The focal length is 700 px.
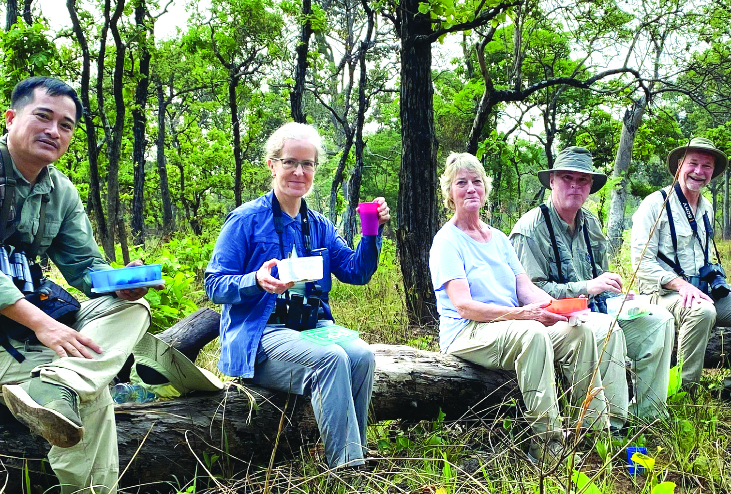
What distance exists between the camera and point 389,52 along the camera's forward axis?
22.0 m

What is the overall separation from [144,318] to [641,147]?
1979cm

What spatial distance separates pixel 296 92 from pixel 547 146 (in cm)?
972

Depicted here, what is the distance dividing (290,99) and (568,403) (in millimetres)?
13973

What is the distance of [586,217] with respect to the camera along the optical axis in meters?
4.62

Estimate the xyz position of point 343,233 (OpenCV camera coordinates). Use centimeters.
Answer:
(-62, -40, 2005)

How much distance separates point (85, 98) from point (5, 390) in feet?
32.8

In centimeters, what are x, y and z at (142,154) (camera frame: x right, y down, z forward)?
(-570, -241, 1802)

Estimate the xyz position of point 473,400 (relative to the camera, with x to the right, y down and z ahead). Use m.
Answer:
(0.61, 0.85, 3.99)

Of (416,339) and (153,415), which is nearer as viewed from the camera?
(153,415)

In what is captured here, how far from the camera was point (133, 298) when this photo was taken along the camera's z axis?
3119 mm

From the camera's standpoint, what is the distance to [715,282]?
485 centimetres

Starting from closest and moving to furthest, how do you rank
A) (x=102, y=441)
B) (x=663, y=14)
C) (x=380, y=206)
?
1. (x=102, y=441)
2. (x=380, y=206)
3. (x=663, y=14)

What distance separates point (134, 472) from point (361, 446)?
37.4 inches

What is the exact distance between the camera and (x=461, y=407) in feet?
13.1

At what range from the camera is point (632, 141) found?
1731 cm

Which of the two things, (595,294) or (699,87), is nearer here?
(595,294)

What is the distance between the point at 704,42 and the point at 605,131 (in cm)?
441

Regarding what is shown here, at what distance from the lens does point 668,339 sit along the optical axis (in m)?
4.15

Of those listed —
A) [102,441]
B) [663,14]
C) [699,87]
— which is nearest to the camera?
[102,441]

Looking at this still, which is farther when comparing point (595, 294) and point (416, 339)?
point (416, 339)

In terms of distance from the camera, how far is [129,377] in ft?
11.3

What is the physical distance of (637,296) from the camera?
14.3 feet
